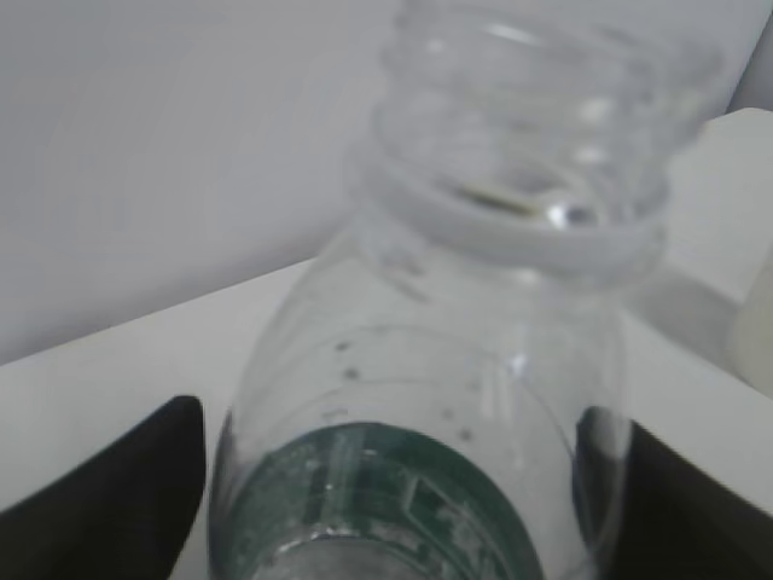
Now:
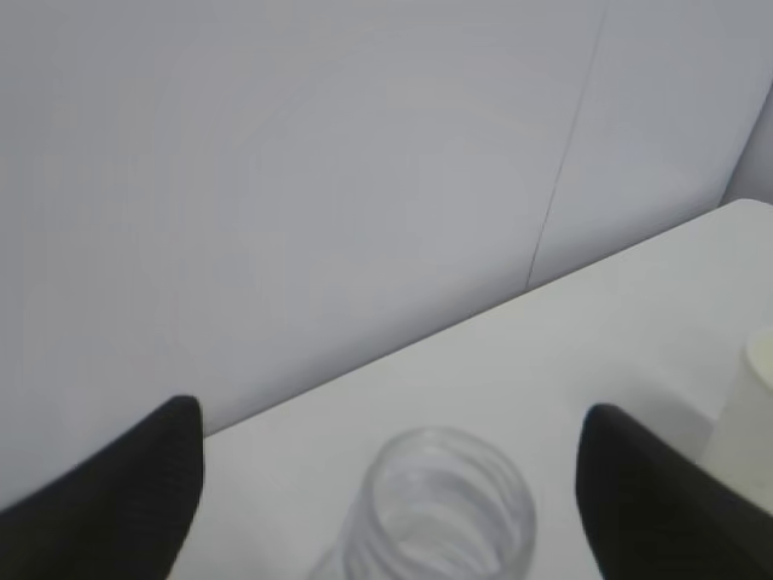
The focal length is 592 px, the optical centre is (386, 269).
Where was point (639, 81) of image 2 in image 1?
out of view
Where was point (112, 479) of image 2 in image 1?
on the gripper
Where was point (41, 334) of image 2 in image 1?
out of view
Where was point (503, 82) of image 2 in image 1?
out of view
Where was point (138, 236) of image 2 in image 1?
[79, 32]
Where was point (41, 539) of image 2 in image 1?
on the gripper
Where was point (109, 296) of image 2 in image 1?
[46, 112]
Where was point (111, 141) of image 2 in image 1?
out of view
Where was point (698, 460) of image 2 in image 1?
[724, 340]
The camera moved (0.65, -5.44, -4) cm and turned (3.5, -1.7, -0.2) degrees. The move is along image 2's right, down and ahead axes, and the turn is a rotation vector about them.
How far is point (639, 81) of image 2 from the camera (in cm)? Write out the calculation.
In image 1: out of view, so can't triangulate
Depth by eye ≈ 47.5 cm
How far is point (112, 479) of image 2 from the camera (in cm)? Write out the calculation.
In image 1: it moves with the camera, so can't triangulate
Depth by eye ≈ 8.5 cm
